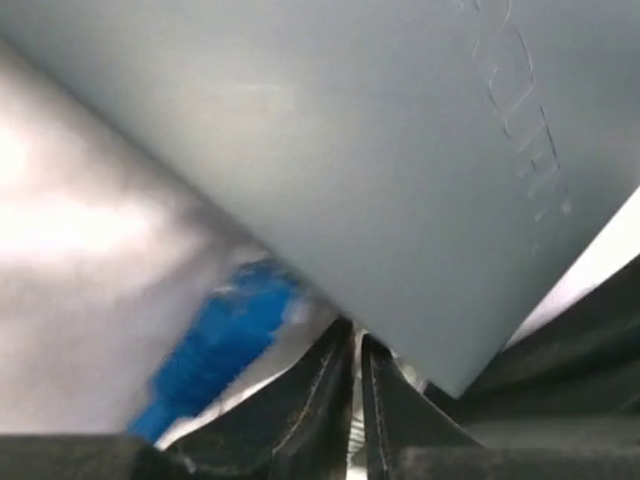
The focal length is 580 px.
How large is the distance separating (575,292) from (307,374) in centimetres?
16.9

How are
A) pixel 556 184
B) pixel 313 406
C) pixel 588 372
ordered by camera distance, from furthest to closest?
pixel 588 372 → pixel 556 184 → pixel 313 406

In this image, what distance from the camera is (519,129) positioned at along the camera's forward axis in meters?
0.114

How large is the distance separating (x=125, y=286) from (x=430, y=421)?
60mm

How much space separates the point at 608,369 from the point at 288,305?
3.86 inches

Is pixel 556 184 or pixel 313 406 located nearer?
pixel 313 406

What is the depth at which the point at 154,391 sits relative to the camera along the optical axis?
0.404 ft

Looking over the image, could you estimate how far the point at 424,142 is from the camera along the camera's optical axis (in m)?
0.100

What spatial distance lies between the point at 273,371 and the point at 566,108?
90 mm

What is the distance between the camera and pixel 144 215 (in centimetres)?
10.4

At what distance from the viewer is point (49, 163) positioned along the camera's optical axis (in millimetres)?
91

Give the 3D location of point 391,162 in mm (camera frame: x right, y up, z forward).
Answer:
(12, 13, 98)

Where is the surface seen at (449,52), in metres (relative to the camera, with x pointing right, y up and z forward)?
(0.021, 0.030, 0.093)

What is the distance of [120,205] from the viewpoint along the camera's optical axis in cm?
10.1

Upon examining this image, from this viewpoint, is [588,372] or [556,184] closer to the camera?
[556,184]

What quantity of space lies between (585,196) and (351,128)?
0.084 m

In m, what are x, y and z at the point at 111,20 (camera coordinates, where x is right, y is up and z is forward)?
(-0.022, 0.023, 0.065)

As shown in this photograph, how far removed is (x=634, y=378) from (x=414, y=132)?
0.340ft

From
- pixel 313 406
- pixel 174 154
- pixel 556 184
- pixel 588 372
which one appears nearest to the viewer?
pixel 174 154

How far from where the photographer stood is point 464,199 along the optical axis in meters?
0.115

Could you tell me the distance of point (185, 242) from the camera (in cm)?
11.2

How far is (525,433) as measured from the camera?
15.8 centimetres
